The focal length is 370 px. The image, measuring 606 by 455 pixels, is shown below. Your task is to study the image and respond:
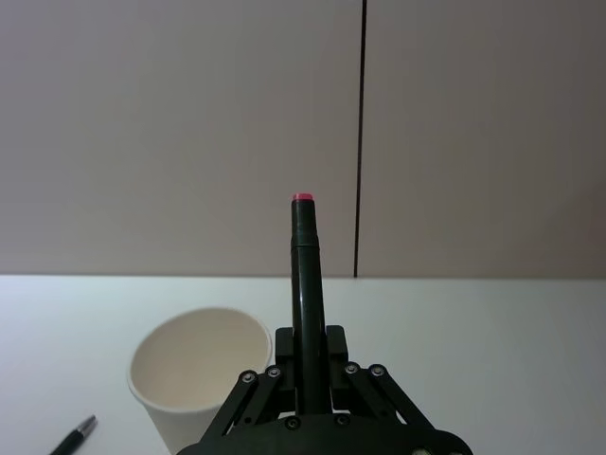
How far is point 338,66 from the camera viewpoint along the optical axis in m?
0.376

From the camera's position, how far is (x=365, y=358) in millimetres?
382

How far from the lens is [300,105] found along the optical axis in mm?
397

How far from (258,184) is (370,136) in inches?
5.54

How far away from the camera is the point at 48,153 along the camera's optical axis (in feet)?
1.454

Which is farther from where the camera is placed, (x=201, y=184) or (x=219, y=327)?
(x=201, y=184)

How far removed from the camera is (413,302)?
453 millimetres

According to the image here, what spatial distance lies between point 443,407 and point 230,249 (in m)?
0.301

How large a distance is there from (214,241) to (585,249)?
46.1cm

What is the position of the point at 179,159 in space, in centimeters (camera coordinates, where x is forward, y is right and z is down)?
(43.5, -14.2, -8.0)

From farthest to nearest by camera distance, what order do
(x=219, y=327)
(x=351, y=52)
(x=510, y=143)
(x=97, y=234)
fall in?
(x=97, y=234) → (x=510, y=143) → (x=351, y=52) → (x=219, y=327)

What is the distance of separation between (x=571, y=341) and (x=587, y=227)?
5.46 inches

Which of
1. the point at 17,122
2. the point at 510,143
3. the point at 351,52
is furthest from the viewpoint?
the point at 17,122

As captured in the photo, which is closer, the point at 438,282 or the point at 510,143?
the point at 510,143

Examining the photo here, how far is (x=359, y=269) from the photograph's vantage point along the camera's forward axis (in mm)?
488

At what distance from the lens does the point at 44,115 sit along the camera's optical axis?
1.383 feet

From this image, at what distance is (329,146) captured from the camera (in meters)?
0.415

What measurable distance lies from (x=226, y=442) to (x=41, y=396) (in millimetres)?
354

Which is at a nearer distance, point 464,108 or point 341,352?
point 341,352

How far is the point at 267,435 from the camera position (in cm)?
11.3

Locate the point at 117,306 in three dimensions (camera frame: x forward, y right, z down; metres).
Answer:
(0.469, -0.232, 0.100)

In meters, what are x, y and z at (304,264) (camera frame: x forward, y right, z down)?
(0.178, 0.002, 0.018)

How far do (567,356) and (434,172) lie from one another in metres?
0.233
